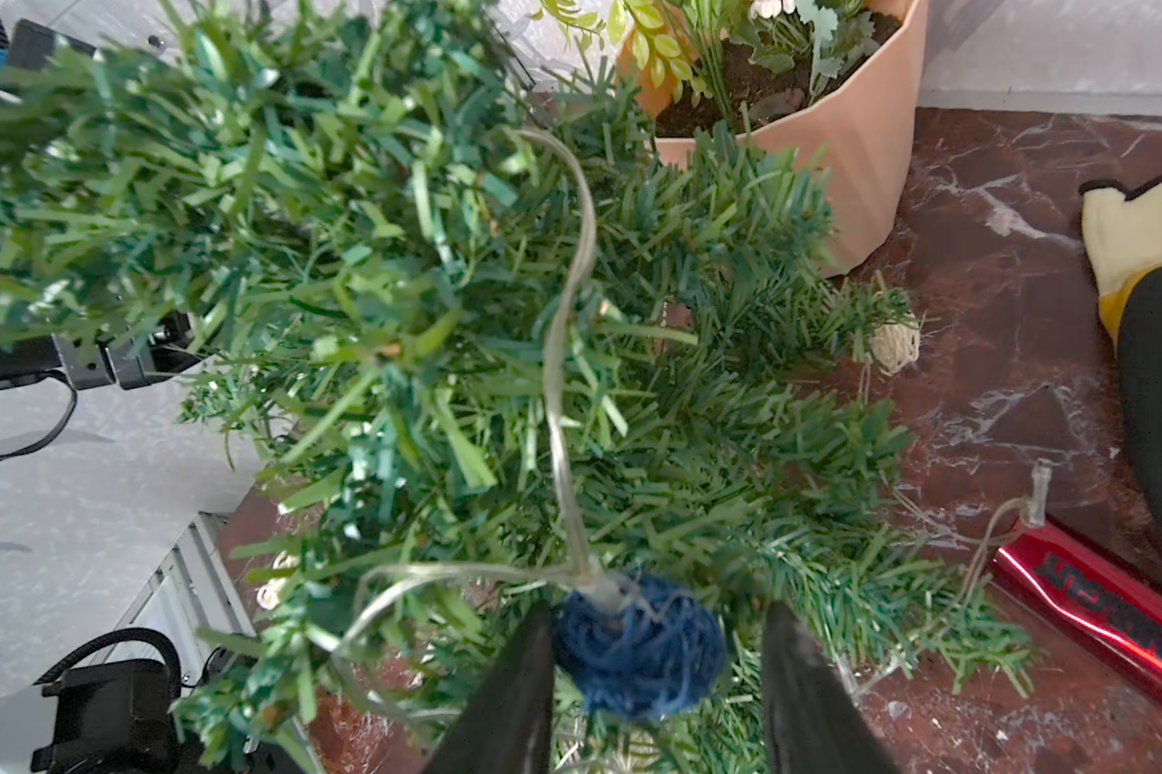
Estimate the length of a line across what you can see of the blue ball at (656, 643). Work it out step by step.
Real size ≈ 2.8 cm
Endpoints: (567, 671), (718, 624)
Apparent size = √((718 - 567)² + (671 - 624)²) = 158 px
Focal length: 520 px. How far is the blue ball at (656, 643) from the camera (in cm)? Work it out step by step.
Distance from the camera = focal length × real size / apparent size = 520 × 2.8 / 158 = 9.2 cm
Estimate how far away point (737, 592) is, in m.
0.11
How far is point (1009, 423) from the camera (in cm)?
32.7
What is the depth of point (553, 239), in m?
0.10
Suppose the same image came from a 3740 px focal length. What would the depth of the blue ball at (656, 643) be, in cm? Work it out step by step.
Distance from the camera = focal length × real size / apparent size = 3740 × 2.8 / 158 = 66.3 cm
